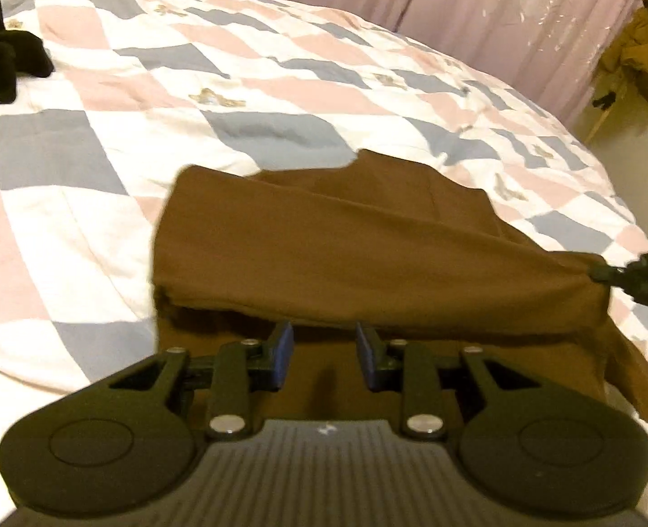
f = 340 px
Looking through the camera, the surface at <74, 58> is about 31.3 cm away.
The distance between the lens and the surface at <561, 182> is 56.5 cm.
The surface at <163, 163> sits 27.4 cm from the camera.
The range from the camera to the surface at <506, 125> is 66.2 cm.
Looking through the camera, the surface at <546, 107> is about 128.2 cm away.
As the crow flies, the surface at <74, 58> to the surface at <506, 125> is 87.5 cm.
From the lens, the surface at <415, 199> is about 34.7 cm away.
